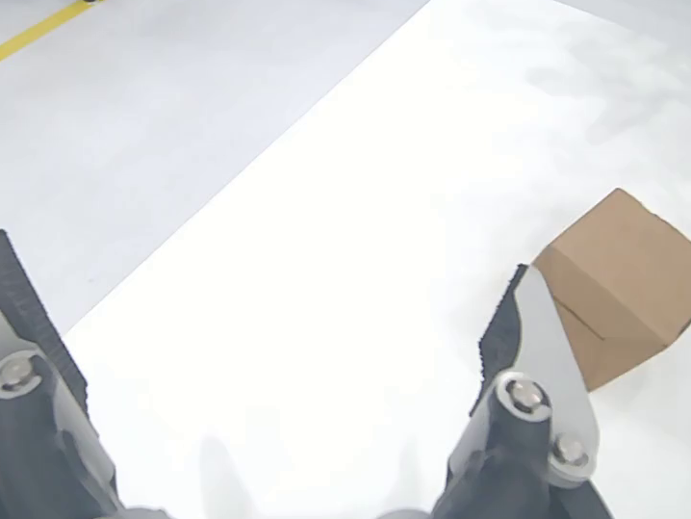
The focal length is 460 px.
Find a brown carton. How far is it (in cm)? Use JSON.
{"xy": [626, 280], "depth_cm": 25.7}
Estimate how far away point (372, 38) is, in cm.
161.6
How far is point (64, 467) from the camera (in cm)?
7.1
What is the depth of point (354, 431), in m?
0.29
